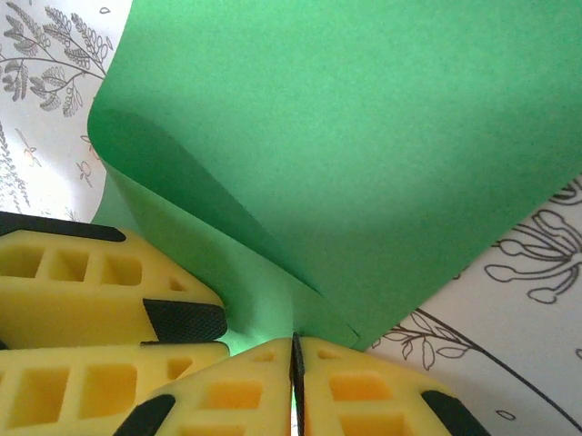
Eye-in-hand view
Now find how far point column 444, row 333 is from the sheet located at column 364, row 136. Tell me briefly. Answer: I'd say 41 mm.
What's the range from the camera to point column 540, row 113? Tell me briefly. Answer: Around 49 mm.
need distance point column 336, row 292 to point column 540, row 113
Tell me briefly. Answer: About 50 mm apart.
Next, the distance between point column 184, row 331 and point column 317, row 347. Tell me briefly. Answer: roughly 42 mm
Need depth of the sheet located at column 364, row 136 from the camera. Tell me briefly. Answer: It's about 65 mm away.
